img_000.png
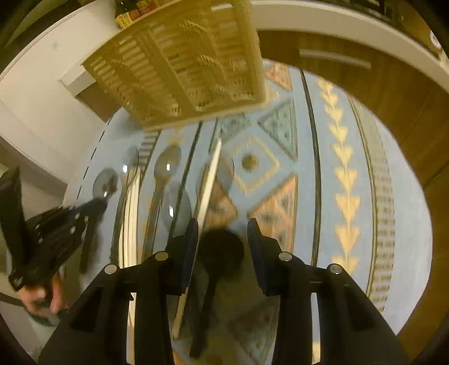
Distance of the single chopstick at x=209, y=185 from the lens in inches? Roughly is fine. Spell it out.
Six inches.
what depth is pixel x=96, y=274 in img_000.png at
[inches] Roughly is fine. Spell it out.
Six inches.
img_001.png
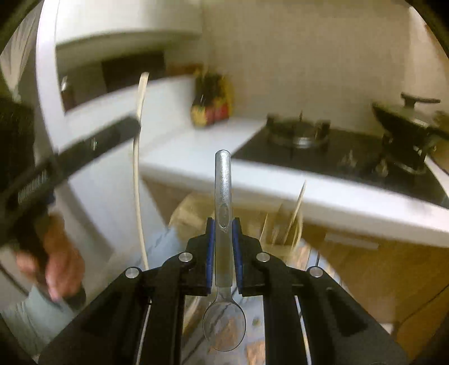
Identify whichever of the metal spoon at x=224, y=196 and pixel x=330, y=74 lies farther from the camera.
Pixel x=330, y=74.
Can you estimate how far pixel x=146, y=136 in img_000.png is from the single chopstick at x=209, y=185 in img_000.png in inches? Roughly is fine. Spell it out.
Five inches.
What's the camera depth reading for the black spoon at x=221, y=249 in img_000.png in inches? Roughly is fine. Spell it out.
Six inches.
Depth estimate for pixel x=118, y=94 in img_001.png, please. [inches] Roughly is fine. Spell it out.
Seventeen inches.
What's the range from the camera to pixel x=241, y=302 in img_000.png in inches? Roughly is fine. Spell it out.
Five inches.
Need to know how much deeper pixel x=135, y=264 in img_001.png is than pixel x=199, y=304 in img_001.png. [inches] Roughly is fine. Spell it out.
Four inches.
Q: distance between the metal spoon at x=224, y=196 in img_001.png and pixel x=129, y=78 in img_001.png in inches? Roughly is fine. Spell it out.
Thirty-nine inches.
